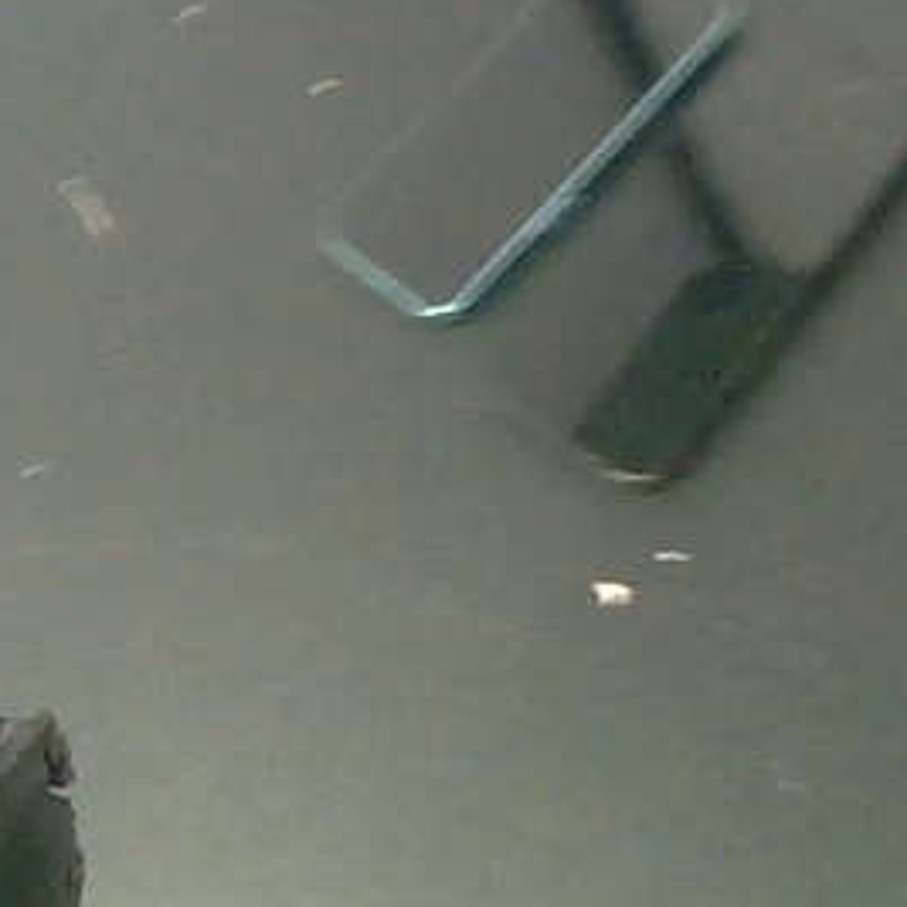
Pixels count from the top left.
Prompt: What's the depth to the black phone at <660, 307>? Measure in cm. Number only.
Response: 38.4

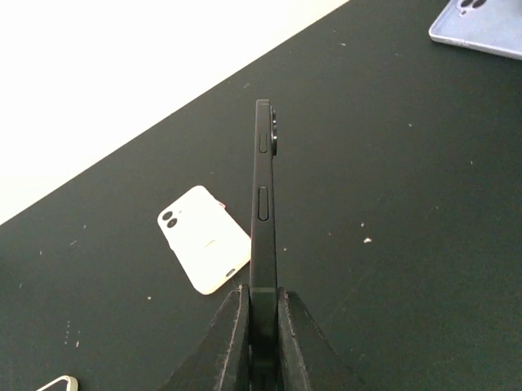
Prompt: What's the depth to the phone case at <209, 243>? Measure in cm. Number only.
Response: 35.4

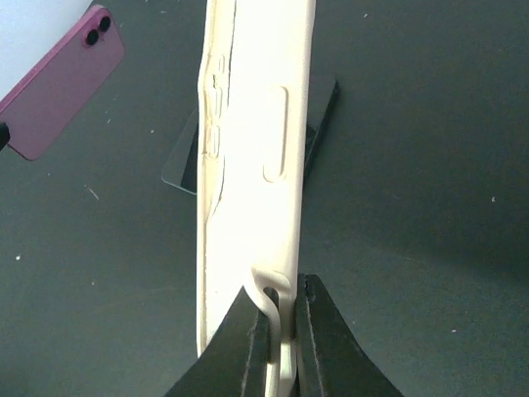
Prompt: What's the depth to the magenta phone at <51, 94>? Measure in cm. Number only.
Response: 33.1

